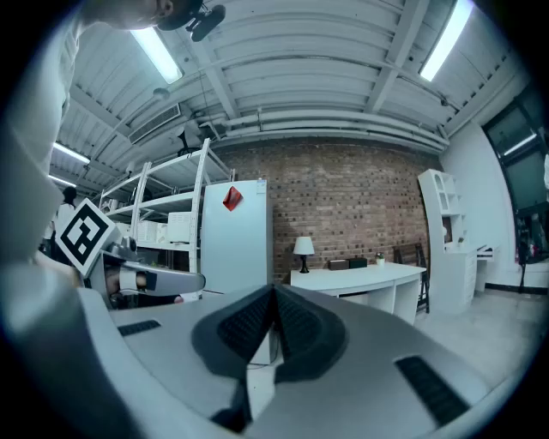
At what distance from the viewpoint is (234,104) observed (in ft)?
4.61

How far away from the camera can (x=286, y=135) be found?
1.72 m

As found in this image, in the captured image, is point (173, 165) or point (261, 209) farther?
point (173, 165)

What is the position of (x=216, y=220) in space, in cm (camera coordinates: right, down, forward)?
(-45.1, 0.8, 92.4)

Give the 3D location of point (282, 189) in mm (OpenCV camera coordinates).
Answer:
(77, -368, 1571)

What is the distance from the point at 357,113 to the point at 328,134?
522mm

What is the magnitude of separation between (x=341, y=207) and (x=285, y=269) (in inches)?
38.89

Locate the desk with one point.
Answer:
(360, 279)

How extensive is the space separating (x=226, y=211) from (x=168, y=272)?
0.88m

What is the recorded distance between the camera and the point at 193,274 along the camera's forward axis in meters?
0.11

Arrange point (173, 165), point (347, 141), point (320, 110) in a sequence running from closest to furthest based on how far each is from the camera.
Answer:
point (173, 165) < point (320, 110) < point (347, 141)

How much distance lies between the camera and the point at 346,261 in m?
1.22

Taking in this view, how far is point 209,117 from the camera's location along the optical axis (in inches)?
55.64

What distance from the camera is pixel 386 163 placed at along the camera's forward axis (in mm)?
1502

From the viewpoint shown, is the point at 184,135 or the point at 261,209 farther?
the point at 184,135

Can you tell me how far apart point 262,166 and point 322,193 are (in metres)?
0.87

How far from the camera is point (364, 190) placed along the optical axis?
4.812ft

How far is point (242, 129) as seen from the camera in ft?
4.94
